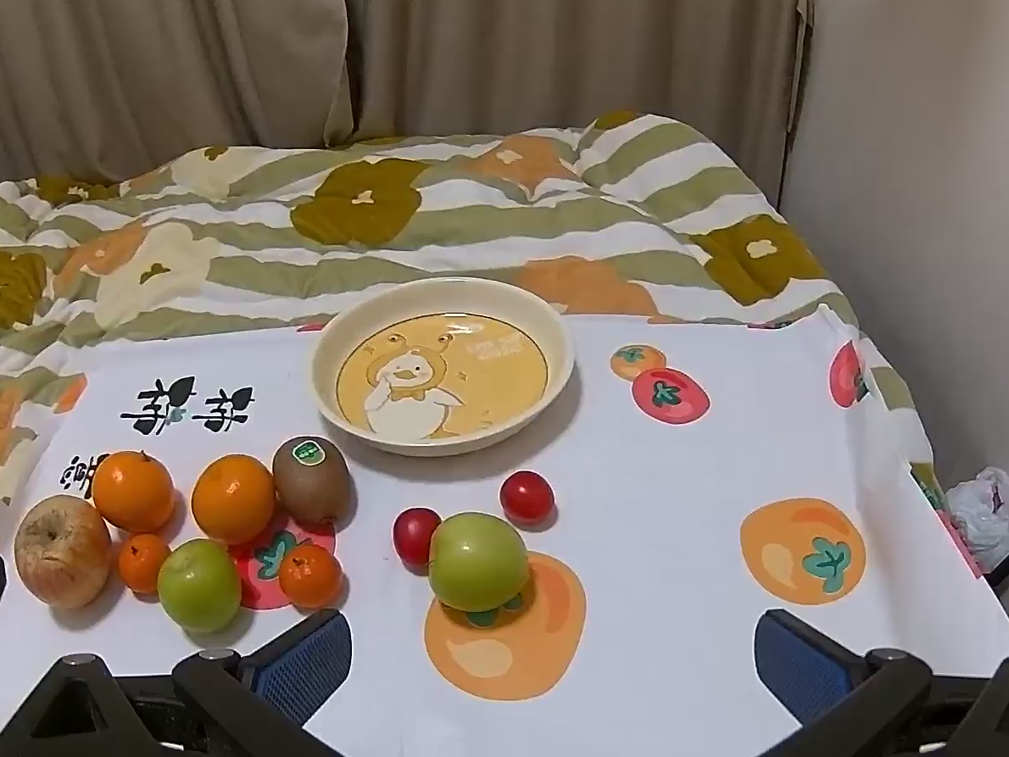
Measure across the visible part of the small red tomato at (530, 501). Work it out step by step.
Actual span ≈ 3.4 cm
Opposite edges: (507, 478), (546, 517)
Span in the image = √((546 - 507)² + (517 - 478)²) = 55 px
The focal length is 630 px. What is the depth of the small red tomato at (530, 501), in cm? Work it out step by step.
Distance = focal length × actual span / span in the image = 630 × 3.4 / 55 = 38.9 cm
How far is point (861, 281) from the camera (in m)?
1.14
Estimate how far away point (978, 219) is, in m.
0.76
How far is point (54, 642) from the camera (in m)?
0.32
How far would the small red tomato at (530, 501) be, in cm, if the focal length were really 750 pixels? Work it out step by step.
Distance = focal length × actual span / span in the image = 750 × 3.4 / 55 = 46.4 cm
